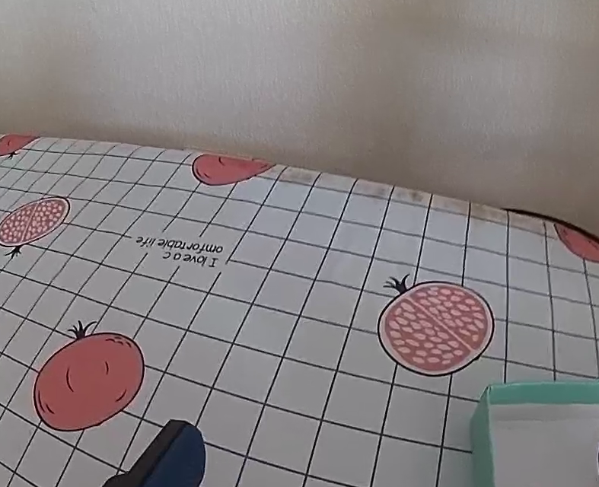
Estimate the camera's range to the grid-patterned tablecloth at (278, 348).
235 millimetres, roughly.
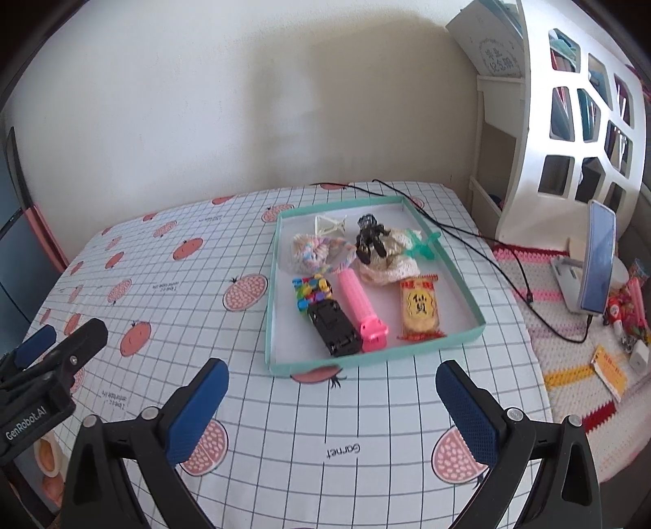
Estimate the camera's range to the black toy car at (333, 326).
256 millimetres, roughly.
